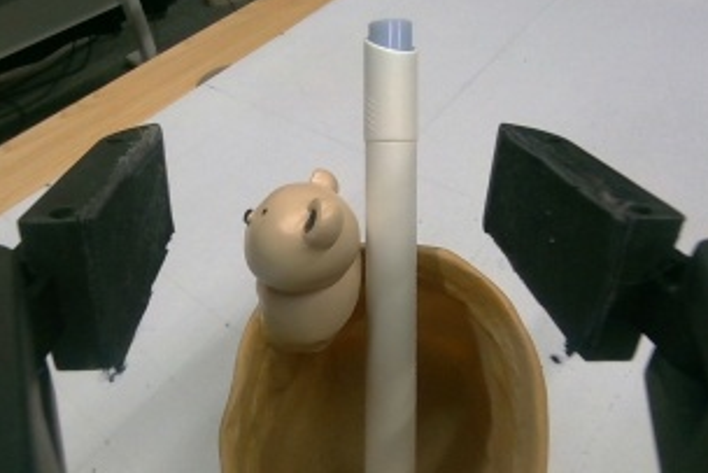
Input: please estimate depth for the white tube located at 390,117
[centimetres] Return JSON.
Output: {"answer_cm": 11.5}
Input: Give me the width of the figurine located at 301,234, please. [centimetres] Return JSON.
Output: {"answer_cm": 2.4}
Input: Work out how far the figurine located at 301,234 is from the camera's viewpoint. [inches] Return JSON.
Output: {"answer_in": 4.1}
